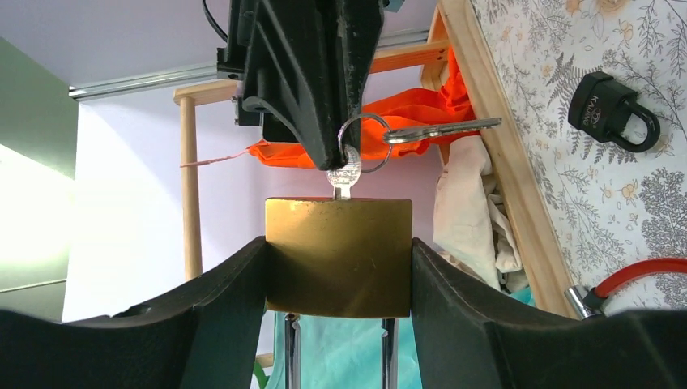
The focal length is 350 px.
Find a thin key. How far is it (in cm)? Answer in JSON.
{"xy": [342, 177], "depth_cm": 13.2}
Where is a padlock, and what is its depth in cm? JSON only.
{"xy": [337, 239], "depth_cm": 12.9}
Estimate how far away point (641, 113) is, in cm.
30.2
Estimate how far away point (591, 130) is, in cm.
34.8
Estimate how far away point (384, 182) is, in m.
0.80
